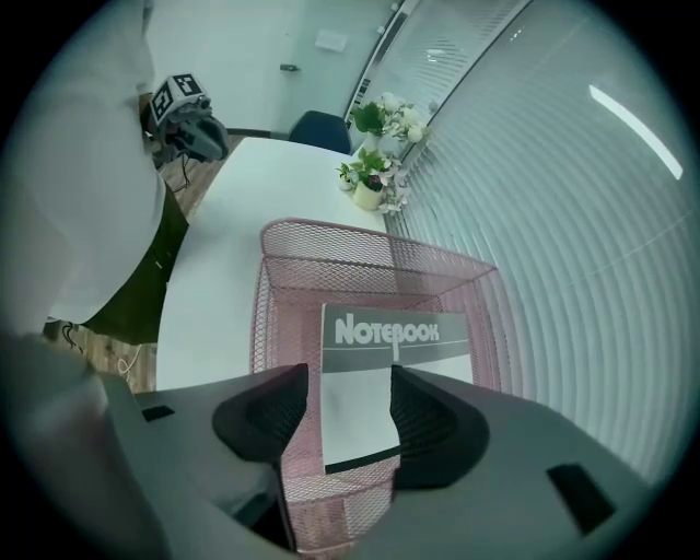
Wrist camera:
Input: Does the spot at pixel 283,197 appear deeper in the image than the pink organizer at pixel 329,246? (Y/N)
Output: Y
Input: How far away from the viewer does the spot at pixel 228,253 sit in cm? Leave out the unit.
Output: 34.7
Input: how far the spot at pixel 283,350 from the pink organizer at pixel 329,246
Measure in cm. Leave out the unit.
Output: 19.7
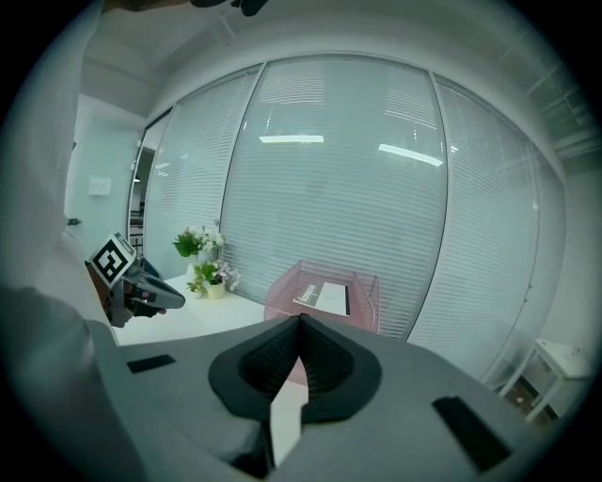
Input: Does the spot at pixel 307,360 appear deeper in the image than the spot at pixel 383,224? (Y/N)
Output: N
Input: How far away from the viewer does the spot at pixel 238,238 sit in cm? Leave out the unit.
Output: 70.3
Input: how far the spot at pixel 383,224 from the spot at pixel 252,321
Measure in cm. Leave out the unit.
Output: 68.3
